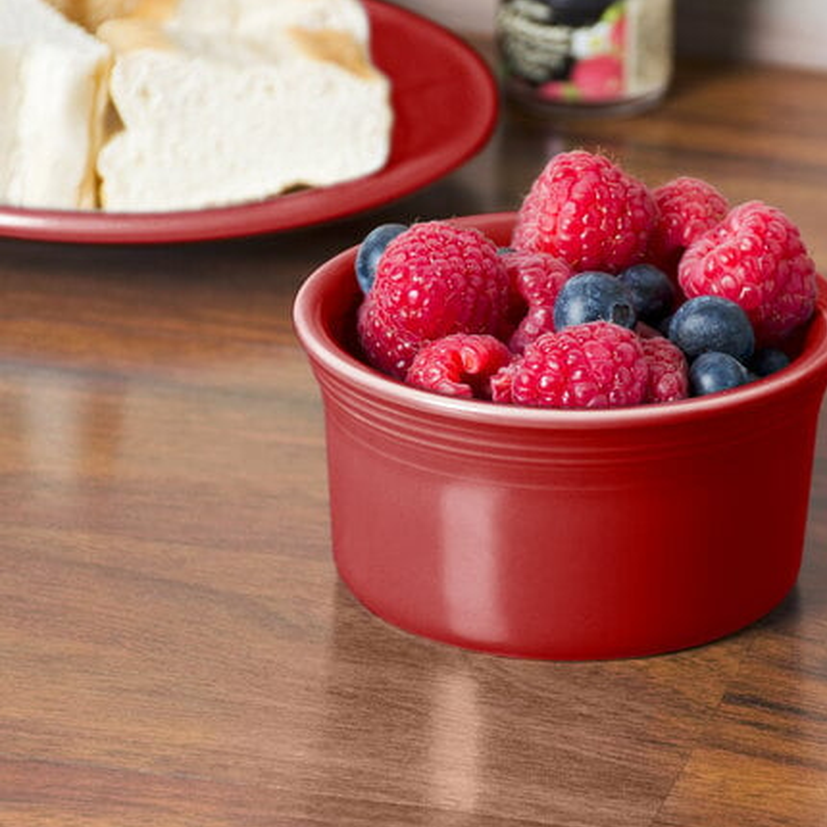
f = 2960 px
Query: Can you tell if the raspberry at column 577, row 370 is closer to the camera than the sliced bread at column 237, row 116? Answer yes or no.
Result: Yes.
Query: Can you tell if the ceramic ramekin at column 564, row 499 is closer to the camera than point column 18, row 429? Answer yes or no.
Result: Yes.
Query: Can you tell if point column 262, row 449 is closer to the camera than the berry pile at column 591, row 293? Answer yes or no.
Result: No.
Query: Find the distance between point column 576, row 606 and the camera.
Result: 51.6cm.
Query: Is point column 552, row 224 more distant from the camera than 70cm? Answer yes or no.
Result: No.
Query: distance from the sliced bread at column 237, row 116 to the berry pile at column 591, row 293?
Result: 19.4cm.
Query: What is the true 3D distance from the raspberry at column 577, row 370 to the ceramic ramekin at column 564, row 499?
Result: 2.3cm.
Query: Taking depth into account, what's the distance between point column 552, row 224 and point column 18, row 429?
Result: 13.1cm.
